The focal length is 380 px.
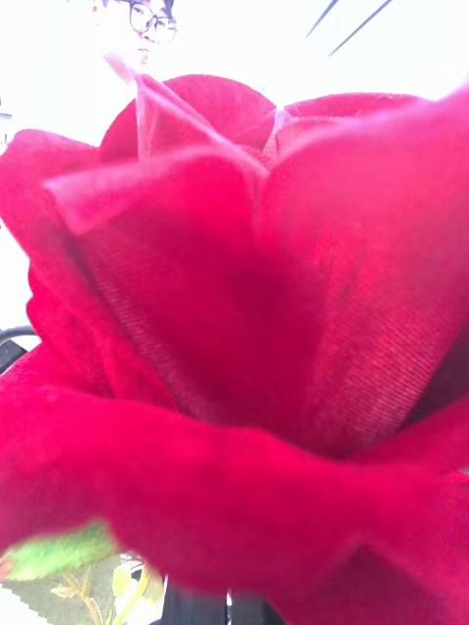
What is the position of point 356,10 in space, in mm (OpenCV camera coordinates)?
(954, -2338, 2921)

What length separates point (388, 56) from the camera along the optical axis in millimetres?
3369

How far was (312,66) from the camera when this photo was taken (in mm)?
3637

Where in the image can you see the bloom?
(235, 342)

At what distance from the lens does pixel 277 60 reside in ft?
11.851

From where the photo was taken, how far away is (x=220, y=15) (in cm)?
314.1

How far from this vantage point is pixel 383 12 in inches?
112.84

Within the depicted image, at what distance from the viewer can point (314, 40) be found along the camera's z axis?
3484mm

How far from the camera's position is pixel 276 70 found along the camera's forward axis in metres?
3.675

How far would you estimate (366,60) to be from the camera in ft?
11.449
